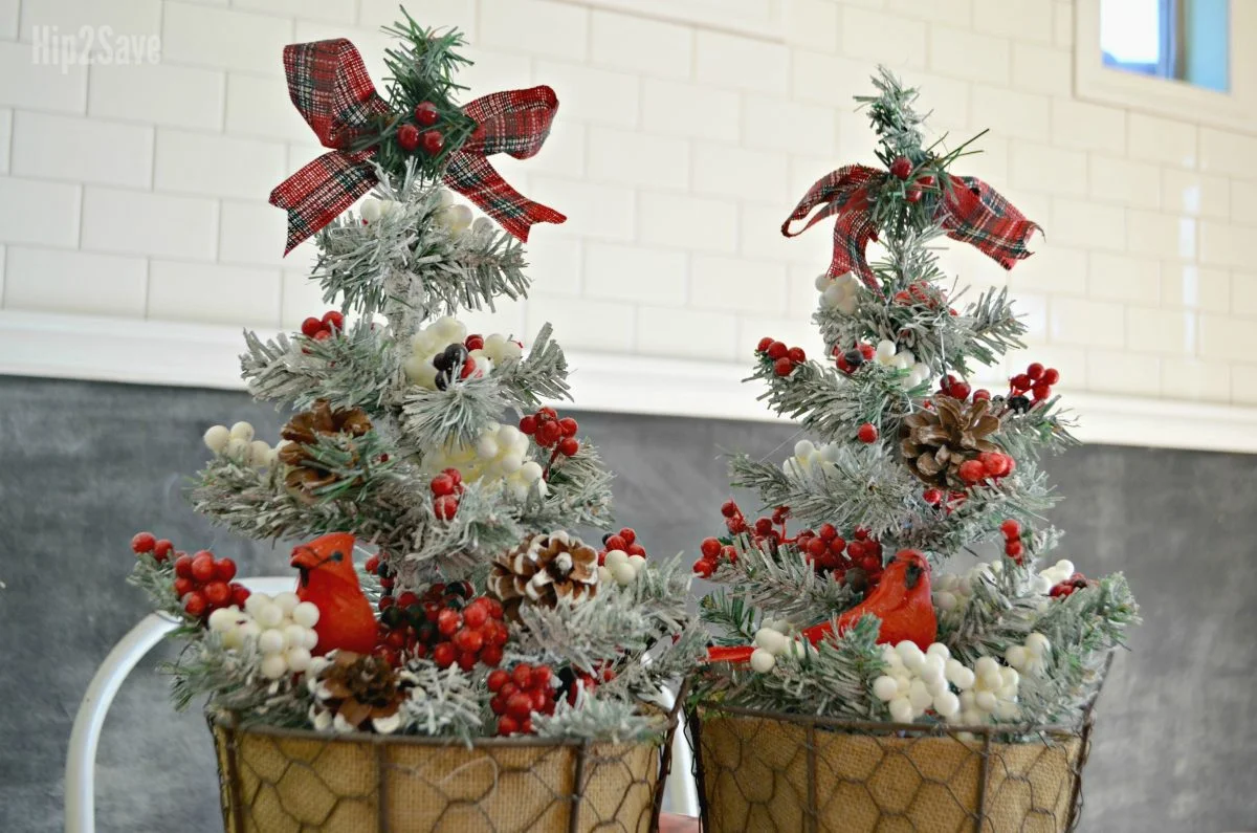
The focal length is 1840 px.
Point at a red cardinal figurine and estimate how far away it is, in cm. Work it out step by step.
Pixel: (881, 603)
Edges: (708, 661), (929, 593)
Size in the image = √((929 − 708)² + (661 − 593)²) = 231 px
Actual size ≈ 13.5 cm
Distance = focal length × actual size ÷ size in the image = 1840 × 13.5 ÷ 231 = 107.5 cm
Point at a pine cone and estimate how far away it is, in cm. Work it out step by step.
Pixel: (545, 573)
Edges: (488, 586), (597, 561)
Size in the image = √((597 − 488)² + (586 − 561)²) = 112 px
Actual size ≈ 5.9 cm
Distance = focal length × actual size ÷ size in the image = 1840 × 5.9 ÷ 112 = 96.9 cm
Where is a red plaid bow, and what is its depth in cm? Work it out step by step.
Pixel: (360, 118)
Edges: (293, 104), (539, 149)
Size in the image = √((539 − 293)² + (149 − 104)²) = 250 px
Actual size ≈ 14.4 cm
Distance = focal length × actual size ÷ size in the image = 1840 × 14.4 ÷ 250 = 106.0 cm
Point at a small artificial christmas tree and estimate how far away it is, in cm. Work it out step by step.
Pixel: (416, 456)
Edges: (397, 28), (447, 732)
Size in the image = √((447 − 397)² + (732 − 28)²) = 706 px
Actual size ≈ 39.0 cm
Distance = focal length × actual size ÷ size in the image = 1840 × 39.0 ÷ 706 = 101.6 cm
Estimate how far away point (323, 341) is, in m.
1.018
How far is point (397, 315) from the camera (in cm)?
105.4
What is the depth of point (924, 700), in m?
1.005
